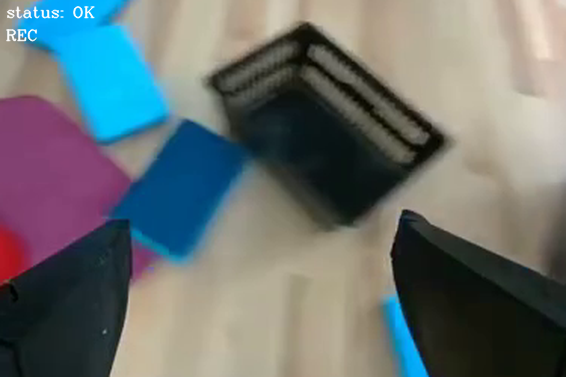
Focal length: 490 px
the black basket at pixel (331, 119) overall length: 15.5 cm.
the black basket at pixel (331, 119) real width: 10.9 cm.
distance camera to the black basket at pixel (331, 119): 42.0 cm.
